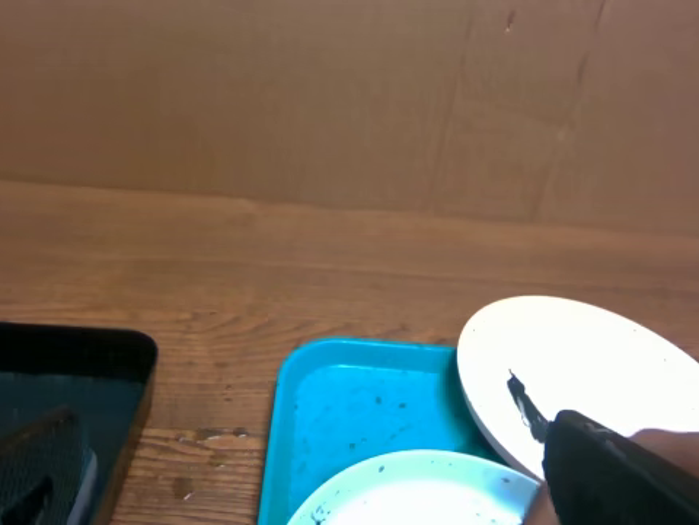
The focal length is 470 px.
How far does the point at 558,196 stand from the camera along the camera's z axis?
0.642 metres

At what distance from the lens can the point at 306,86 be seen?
0.555 metres

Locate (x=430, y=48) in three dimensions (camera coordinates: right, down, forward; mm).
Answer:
(91, -243, 545)

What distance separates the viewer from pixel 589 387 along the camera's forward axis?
35.7 cm

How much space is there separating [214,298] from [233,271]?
1.92 inches

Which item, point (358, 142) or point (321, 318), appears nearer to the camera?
point (321, 318)

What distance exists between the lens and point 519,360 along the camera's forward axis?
0.357 m

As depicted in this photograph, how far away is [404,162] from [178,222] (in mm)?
287

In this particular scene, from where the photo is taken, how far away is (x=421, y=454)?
0.867 feet

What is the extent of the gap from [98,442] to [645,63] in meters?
0.666

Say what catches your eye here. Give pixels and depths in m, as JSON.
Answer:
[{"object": "white plate", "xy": [591, 381], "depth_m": 0.362}, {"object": "light blue plate", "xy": [415, 489], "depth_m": 0.260}, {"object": "tray", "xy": [344, 409], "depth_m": 0.317}]

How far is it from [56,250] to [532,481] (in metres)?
0.451

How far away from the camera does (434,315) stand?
0.434 meters

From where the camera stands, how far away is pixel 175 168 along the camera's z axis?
1.938 feet

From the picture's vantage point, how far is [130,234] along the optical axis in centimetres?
49.2

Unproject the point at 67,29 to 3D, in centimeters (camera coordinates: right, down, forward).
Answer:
(-31.6, -26.1, 50.7)

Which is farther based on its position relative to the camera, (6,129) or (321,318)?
(6,129)

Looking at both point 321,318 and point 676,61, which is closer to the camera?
point 321,318
